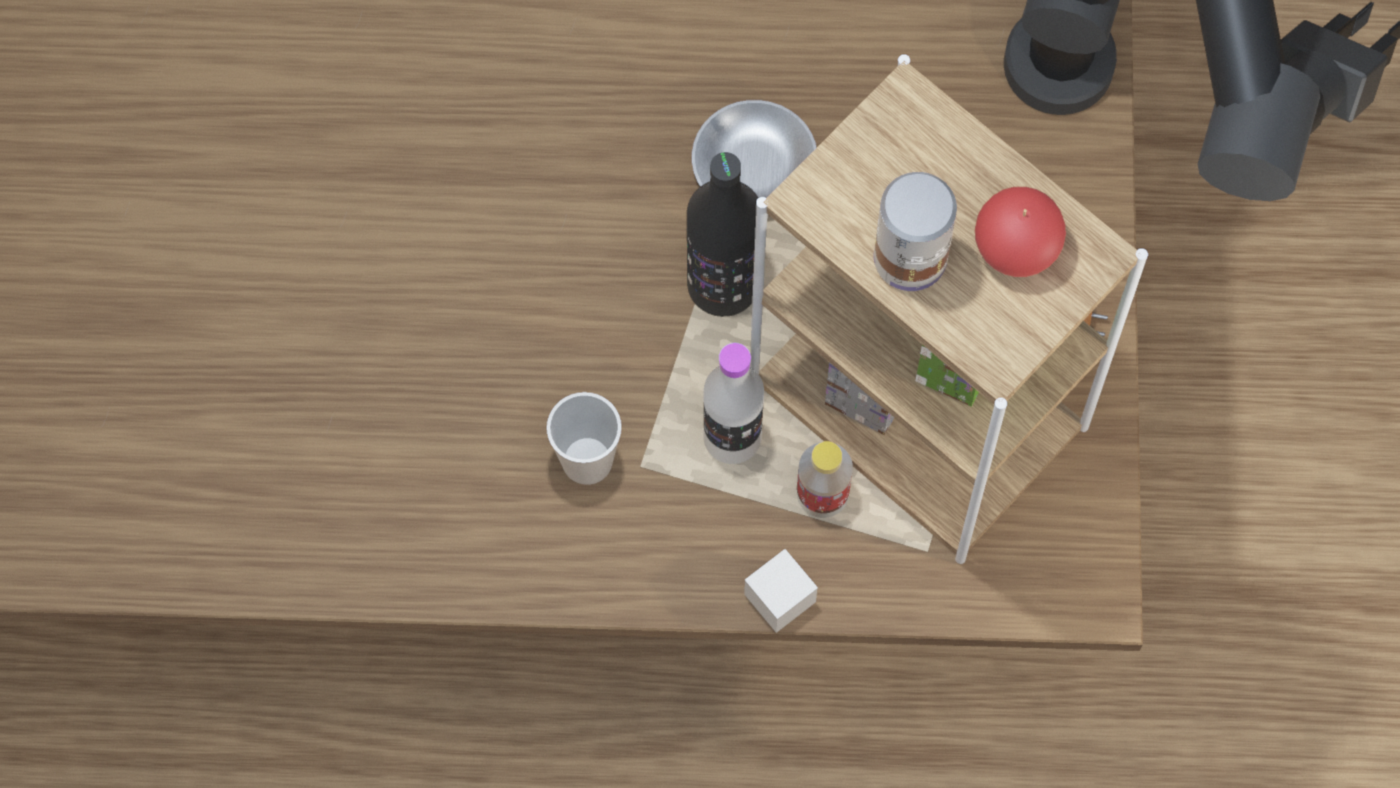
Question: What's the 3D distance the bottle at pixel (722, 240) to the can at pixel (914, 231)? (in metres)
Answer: approx 0.45 metres

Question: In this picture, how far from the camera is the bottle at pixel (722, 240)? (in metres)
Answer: 3.21 metres from the camera.

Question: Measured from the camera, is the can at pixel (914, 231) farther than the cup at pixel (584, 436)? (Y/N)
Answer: N

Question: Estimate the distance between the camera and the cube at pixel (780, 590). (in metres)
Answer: I'd say 3.24 metres.

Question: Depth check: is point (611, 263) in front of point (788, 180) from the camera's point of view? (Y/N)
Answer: N

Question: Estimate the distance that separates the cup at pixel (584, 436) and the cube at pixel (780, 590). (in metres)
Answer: 0.27 metres

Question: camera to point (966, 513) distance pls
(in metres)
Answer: About 3.30 metres from the camera.

